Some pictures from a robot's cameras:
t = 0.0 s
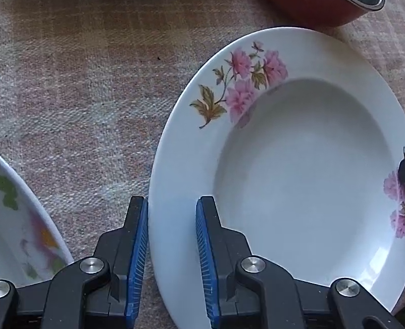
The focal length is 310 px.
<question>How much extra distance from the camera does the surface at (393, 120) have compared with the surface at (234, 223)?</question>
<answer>3.6 cm.</answer>
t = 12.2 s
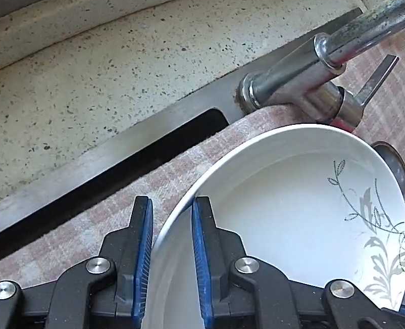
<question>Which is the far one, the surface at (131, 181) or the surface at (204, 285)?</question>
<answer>The surface at (131, 181).</answer>
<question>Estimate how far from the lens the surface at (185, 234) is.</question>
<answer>13.8 cm.</answer>
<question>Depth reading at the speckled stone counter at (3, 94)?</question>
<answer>20.3 cm.</answer>
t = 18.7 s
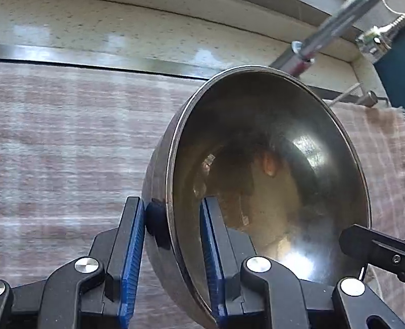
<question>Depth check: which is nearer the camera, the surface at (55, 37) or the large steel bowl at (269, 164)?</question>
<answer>The large steel bowl at (269, 164).</answer>
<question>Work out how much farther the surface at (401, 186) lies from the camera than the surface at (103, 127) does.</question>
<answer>24.4 cm.</answer>
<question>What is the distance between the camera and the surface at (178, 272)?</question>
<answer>10.6 cm.</answer>
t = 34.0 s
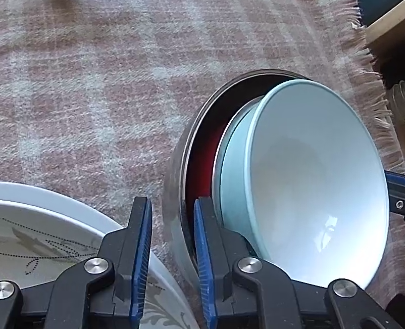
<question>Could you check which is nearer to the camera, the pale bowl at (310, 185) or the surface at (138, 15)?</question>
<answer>The pale bowl at (310, 185).</answer>
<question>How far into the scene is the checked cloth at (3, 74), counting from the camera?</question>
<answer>16.1 cm.</answer>
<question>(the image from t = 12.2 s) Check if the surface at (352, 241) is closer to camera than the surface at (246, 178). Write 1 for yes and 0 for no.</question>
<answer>0</answer>
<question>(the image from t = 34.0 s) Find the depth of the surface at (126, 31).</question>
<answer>20.9 cm.</answer>
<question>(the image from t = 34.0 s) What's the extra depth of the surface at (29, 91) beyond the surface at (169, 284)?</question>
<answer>4.2 cm.</answer>
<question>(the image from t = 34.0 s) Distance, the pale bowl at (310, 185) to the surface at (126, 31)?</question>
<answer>16.5 cm.</answer>
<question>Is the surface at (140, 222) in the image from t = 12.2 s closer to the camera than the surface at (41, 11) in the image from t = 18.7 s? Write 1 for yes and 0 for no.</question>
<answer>1</answer>
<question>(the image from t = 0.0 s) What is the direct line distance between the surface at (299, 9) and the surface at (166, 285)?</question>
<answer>17.5 cm.</answer>
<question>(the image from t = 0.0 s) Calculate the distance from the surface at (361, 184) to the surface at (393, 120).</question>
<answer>5.3 cm.</answer>
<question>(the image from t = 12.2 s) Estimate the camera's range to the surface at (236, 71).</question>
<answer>29.4 cm.</answer>
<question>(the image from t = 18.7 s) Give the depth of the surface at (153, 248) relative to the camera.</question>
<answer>12.2 cm.</answer>
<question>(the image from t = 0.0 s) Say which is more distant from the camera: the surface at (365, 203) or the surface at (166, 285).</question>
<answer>The surface at (365, 203).</answer>
